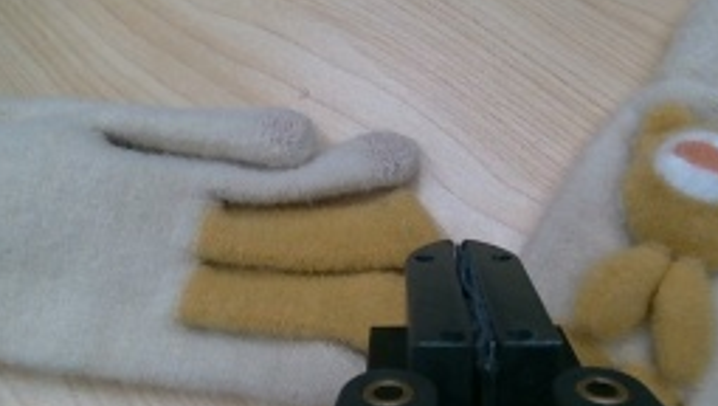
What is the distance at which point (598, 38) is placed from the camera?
0.212 metres

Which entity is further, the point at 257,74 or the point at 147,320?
the point at 257,74

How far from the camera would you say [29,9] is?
0.243 m

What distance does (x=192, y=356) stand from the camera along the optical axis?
0.162m

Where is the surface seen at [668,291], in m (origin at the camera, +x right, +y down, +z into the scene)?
(0.077, 0.022, 0.145)

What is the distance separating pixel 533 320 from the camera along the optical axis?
7.7 centimetres

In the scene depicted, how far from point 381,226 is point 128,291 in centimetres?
6.9

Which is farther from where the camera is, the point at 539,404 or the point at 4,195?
the point at 4,195

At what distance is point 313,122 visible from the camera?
20.4 cm

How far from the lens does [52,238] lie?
166 mm

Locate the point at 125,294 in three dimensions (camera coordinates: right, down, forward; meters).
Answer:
(-0.061, 0.024, 0.164)

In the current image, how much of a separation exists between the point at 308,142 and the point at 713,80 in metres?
0.122

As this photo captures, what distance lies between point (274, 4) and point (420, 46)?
5.8 centimetres

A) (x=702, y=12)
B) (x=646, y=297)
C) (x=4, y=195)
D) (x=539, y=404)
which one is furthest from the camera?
(x=702, y=12)

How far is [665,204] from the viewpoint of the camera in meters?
0.149

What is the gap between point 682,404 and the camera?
0.144 metres

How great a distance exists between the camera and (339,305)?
15.7 cm

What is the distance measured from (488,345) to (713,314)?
99mm

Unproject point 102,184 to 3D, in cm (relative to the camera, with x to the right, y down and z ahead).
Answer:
(-6.8, -0.5, 17.1)

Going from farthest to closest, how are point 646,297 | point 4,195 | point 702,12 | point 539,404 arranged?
point 702,12, point 4,195, point 646,297, point 539,404

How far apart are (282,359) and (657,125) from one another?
0.402 ft

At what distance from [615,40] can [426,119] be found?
0.074 meters

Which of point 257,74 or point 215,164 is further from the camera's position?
point 257,74
